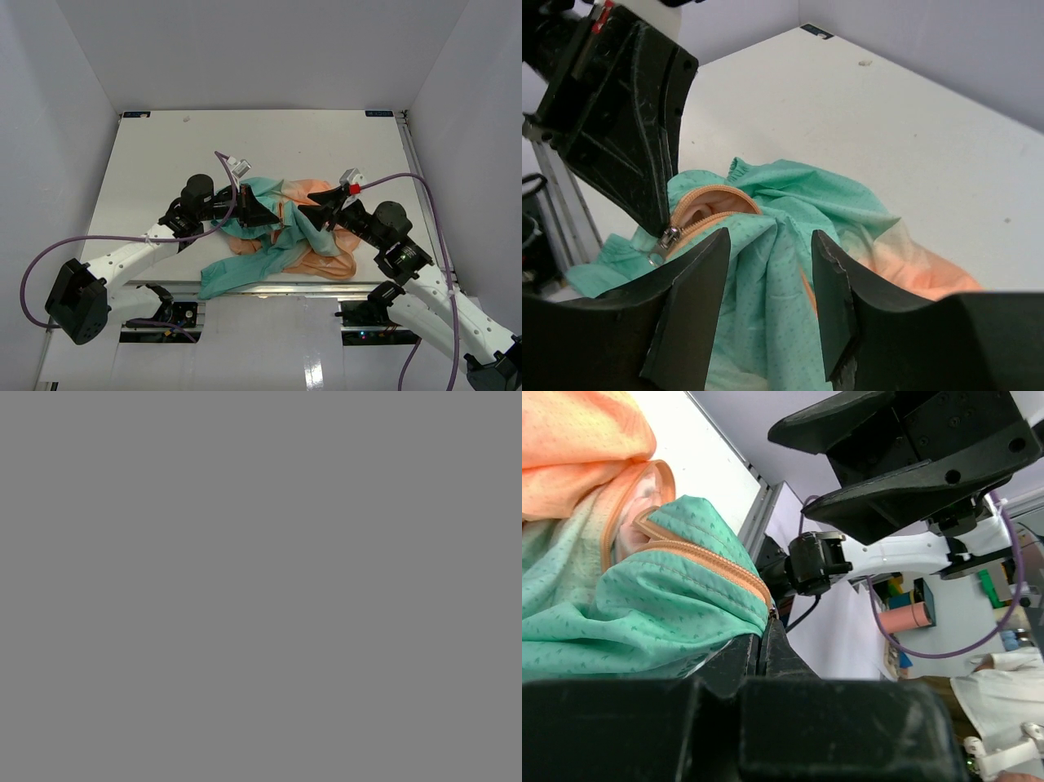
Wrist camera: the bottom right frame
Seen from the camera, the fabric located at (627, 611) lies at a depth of 12.8 centimeters.
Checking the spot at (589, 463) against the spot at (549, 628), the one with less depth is the spot at (549, 628).
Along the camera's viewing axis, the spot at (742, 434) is 64.6 centimeters out.
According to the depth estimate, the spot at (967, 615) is 245.5 centimeters from the camera.
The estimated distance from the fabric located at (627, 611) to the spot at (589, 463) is 20.8 centimeters.
